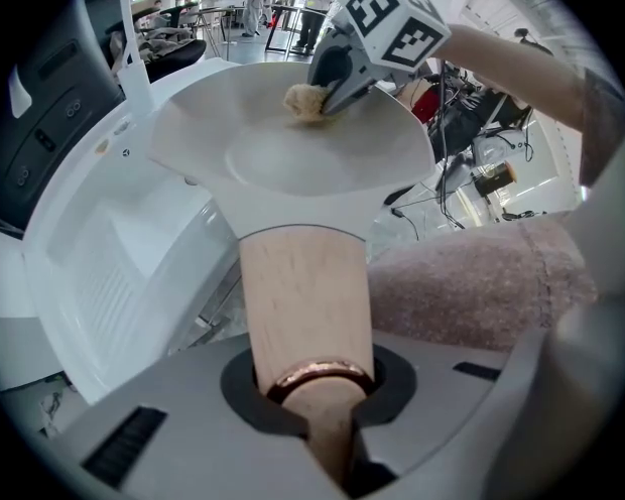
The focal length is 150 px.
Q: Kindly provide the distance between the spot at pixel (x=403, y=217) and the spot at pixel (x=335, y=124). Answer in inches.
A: It's about 59.5in.
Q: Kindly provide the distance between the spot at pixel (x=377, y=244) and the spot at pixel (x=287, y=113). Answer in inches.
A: It's about 47.0in.
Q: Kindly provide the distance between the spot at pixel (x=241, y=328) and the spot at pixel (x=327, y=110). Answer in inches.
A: It's about 39.8in.
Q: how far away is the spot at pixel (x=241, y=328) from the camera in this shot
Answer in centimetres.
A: Maybe 79.6cm.
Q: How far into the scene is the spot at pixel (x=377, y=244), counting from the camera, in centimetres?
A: The spot at pixel (x=377, y=244) sits about 121.3cm away.
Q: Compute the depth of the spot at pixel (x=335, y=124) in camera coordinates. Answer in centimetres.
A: The depth is 19.4cm.
